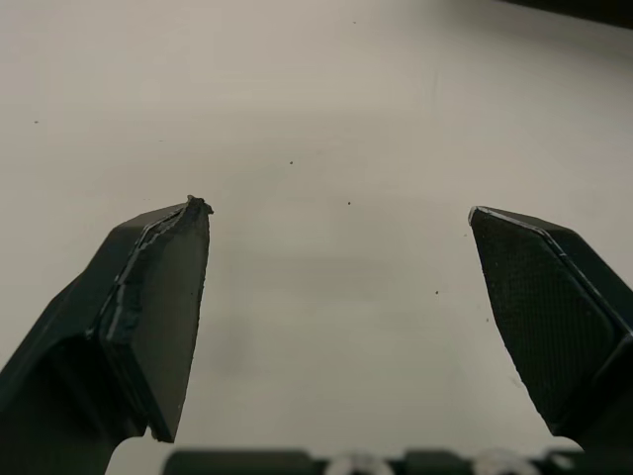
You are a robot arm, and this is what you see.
What is the distance between the camera and the spot at pixel (483, 255) (cm)? Say it as you would aloud. Answer: ten centimetres
i need the depth for the spot at pixel (155, 251)
Measure in cm. Say it as you would aloud. Answer: seven centimetres
Could you check if the spot at pixel (567, 399) is closer to the camera than 12 centimetres? Yes or no? Answer: yes
Not the pixel distance, the real one: how far is the spot at pixel (532, 291) from the spot at pixel (483, 255) (cm)? Say it as you would aloud. Answer: two centimetres
How far into the scene is the spot at pixel (151, 220), counting from the camera (cm)? Say it as you would aloud. Answer: eight centimetres
Camera-wise, the spot at pixel (192, 276) or the spot at pixel (123, 412), which is closer? Answer: the spot at pixel (123, 412)
